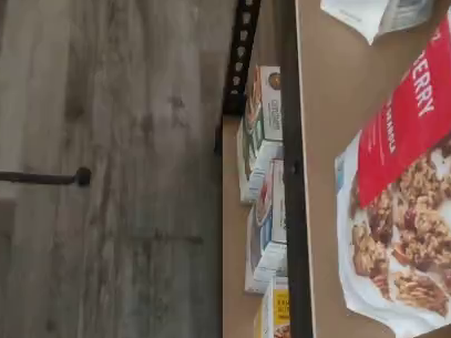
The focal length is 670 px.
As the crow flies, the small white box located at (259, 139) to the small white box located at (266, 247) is seven inches.
